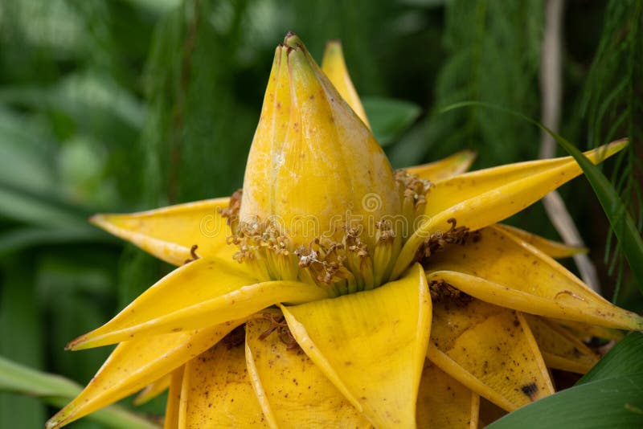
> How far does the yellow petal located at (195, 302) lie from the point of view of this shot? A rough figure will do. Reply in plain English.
Approximately 354 millimetres.
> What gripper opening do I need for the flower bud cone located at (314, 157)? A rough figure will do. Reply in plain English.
48 millimetres
